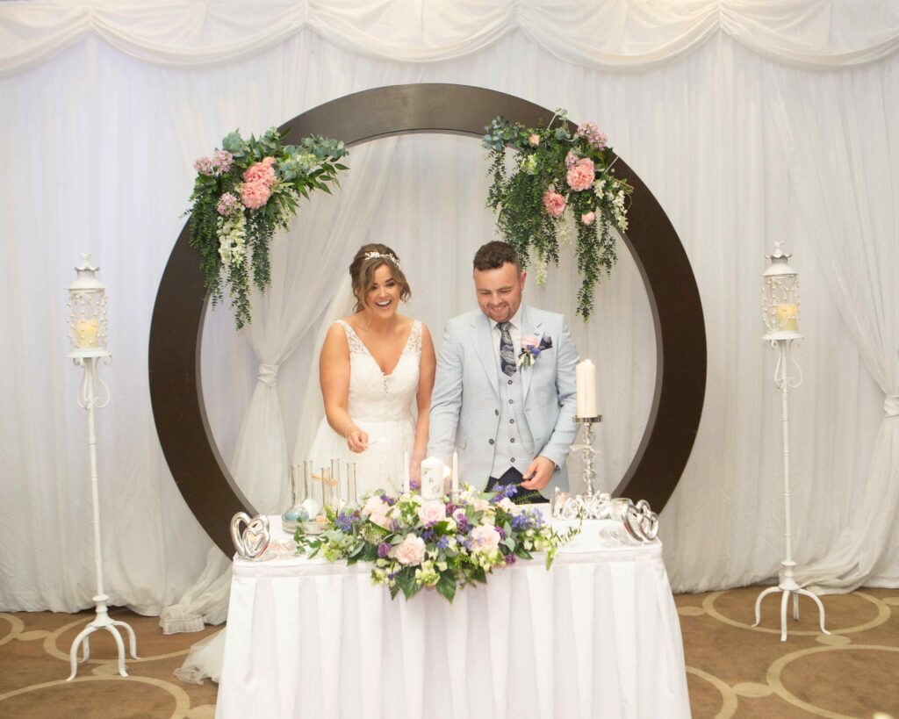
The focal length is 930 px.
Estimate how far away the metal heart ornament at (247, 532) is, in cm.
256.8
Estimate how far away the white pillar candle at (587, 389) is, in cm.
272.7
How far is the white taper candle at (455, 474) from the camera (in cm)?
262.9
